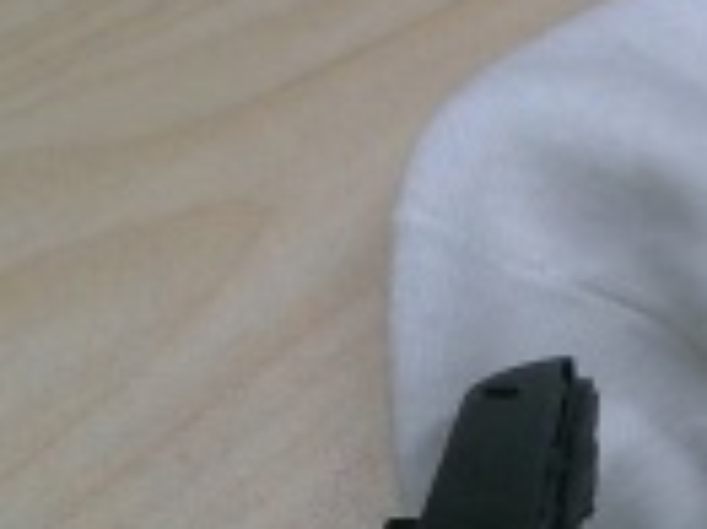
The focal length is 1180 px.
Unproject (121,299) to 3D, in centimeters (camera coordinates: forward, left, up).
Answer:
(13.7, 2.4, -0.4)

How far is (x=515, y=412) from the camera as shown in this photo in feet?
0.286

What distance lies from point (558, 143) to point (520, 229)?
0.42 inches

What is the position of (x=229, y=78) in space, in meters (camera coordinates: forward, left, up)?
(0.152, 0.014, 0.022)

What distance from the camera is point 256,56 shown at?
153 mm

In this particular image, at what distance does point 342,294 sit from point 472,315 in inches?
0.99

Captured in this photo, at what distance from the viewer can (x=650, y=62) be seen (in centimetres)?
12.7

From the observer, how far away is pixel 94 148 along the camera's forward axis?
14.9cm

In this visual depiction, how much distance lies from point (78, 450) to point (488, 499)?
6.3cm

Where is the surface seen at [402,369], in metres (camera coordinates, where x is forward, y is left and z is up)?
(0.113, -0.005, -0.010)

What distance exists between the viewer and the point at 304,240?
0.449 ft

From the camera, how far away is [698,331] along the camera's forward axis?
0.337 ft

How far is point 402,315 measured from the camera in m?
0.115

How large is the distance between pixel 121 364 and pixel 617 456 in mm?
58

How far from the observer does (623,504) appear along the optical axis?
9.5cm

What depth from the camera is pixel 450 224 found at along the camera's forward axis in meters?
0.115
